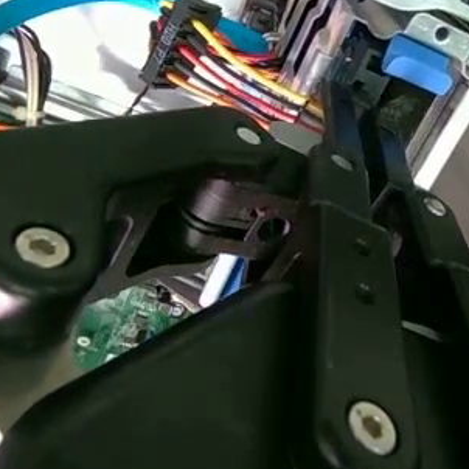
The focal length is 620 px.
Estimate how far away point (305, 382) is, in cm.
6.9
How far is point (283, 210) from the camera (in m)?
0.114
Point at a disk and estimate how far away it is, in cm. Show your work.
Location: (415, 66)
Edges: (385, 50), (452, 79)
Apparent size = sqrt((452 - 385)^2 + (79 - 50)^2) = 73 px
Actual size ≈ 1.7 cm
Depth = focal length * actual size / apparent size = 620 * 1.7 / 73 = 14.4 cm
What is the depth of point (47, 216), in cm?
7.4
